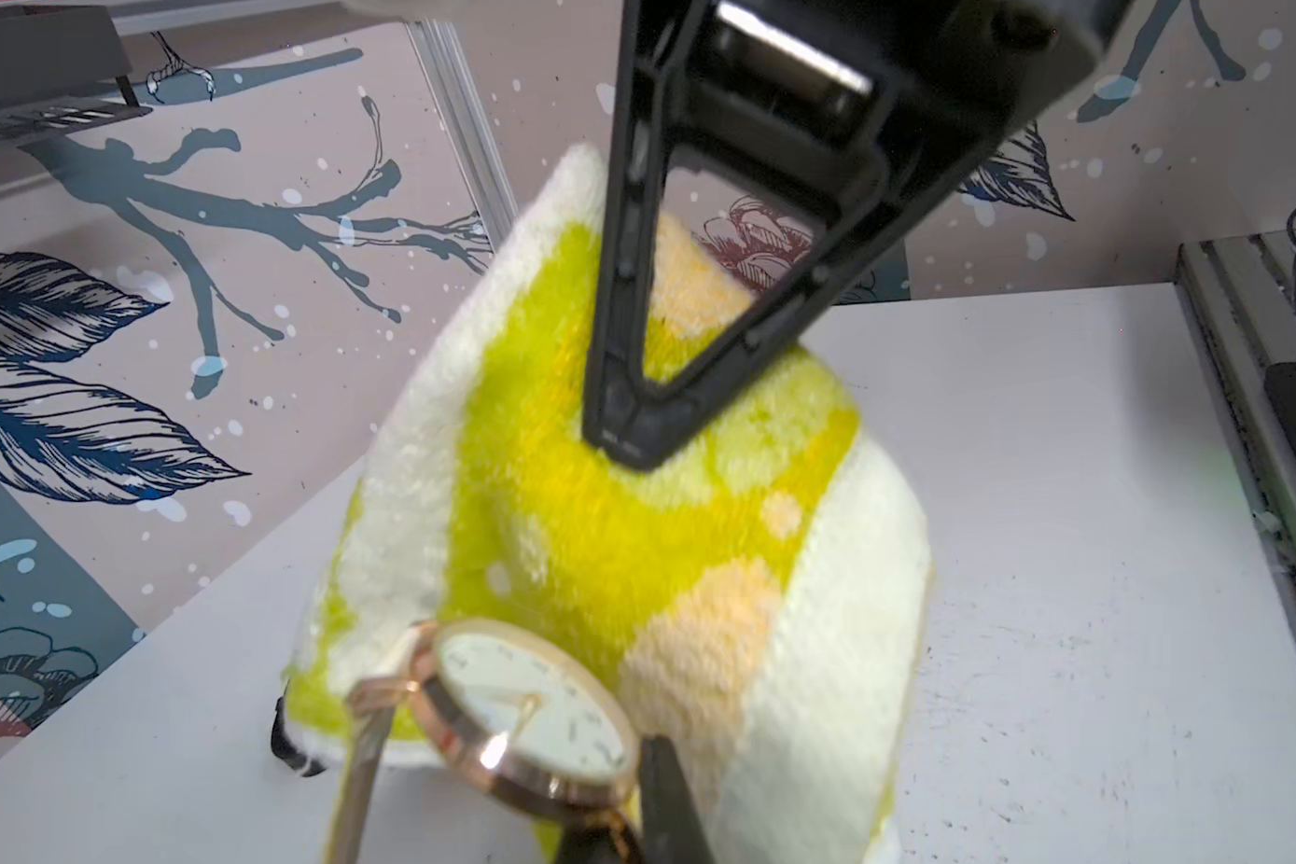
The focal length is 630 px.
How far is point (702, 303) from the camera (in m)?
0.117
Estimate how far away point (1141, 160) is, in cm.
52.2
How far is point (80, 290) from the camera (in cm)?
51.5
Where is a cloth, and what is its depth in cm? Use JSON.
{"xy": [727, 578], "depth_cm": 10.2}
